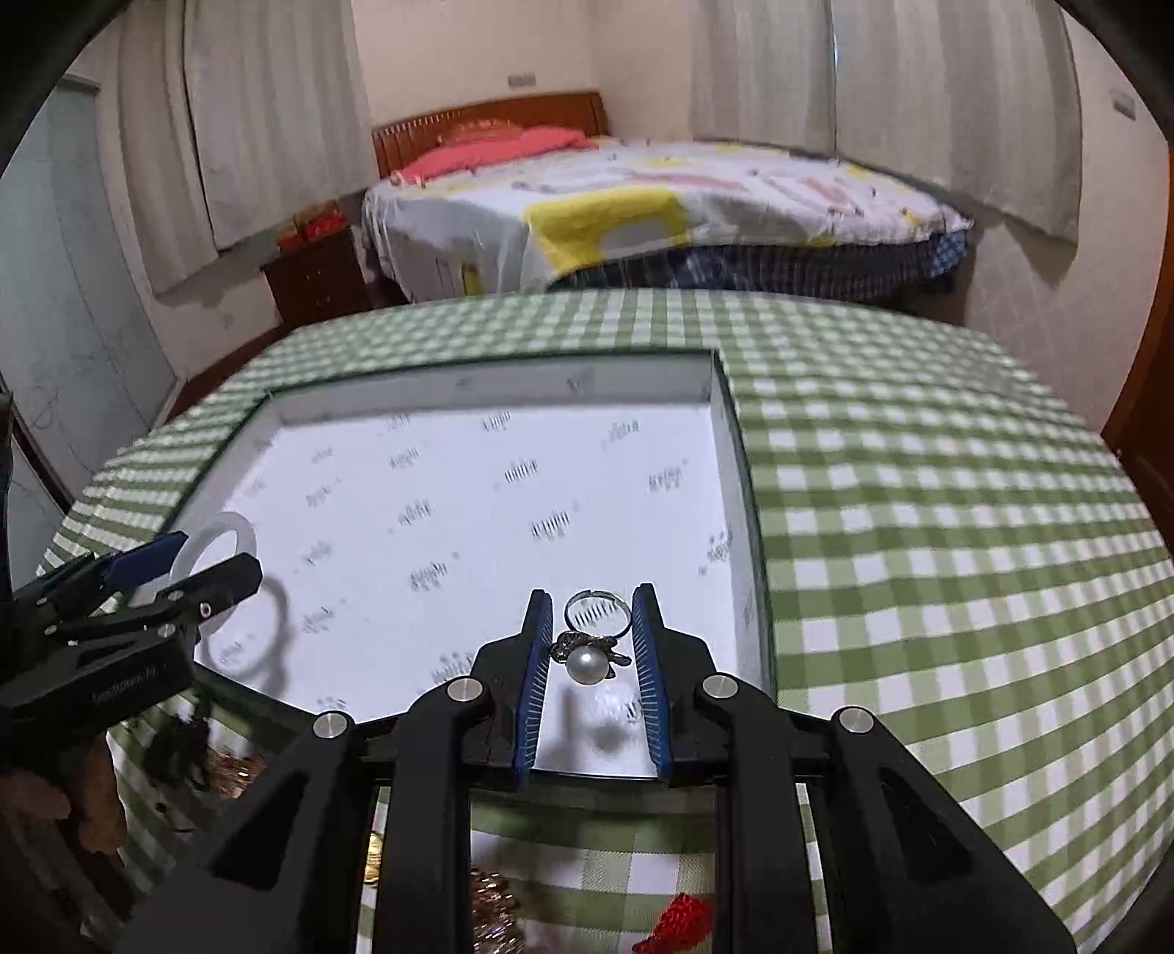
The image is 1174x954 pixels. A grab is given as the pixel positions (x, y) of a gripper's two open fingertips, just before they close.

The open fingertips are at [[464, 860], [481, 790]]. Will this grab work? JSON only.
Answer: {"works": false, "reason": "misses"}

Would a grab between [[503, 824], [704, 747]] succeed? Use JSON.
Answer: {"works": true}

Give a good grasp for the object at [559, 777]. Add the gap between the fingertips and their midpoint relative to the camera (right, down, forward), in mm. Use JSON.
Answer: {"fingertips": [[600, 827], [607, 751]], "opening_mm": 25, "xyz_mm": [3, 89, 114]}

